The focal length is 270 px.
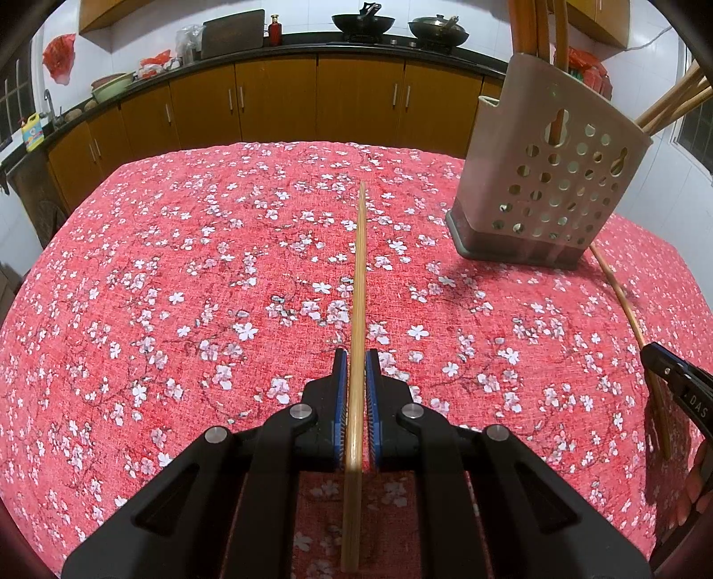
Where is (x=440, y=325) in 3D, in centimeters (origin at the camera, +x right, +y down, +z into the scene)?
(4.7, 2.0, 14.7)

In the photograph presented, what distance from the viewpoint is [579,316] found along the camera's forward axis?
0.155 meters

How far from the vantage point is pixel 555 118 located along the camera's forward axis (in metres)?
0.096

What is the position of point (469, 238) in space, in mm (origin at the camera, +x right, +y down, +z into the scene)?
(79, -35, 178)

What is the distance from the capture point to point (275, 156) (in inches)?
10.61

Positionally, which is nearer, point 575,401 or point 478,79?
point 575,401

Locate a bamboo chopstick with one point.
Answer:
[360, 267]

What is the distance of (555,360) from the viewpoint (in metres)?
0.133

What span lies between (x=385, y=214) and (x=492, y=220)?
0.083m

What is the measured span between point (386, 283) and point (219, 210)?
0.498 feet

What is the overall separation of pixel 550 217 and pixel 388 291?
0.128m

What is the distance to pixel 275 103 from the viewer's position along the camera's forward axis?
1008 mm

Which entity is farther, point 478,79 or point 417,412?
point 478,79

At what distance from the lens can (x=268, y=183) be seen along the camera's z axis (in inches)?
9.08

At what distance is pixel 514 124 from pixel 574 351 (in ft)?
0.477

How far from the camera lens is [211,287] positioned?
15.3cm

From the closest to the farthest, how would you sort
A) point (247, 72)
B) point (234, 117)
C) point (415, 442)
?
point (415, 442), point (247, 72), point (234, 117)

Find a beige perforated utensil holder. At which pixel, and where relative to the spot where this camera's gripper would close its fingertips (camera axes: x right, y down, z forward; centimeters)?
(548, 177), offset (12.0, -10.4, -0.1)

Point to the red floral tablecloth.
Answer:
(200, 290)

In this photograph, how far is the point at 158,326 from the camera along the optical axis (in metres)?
0.132
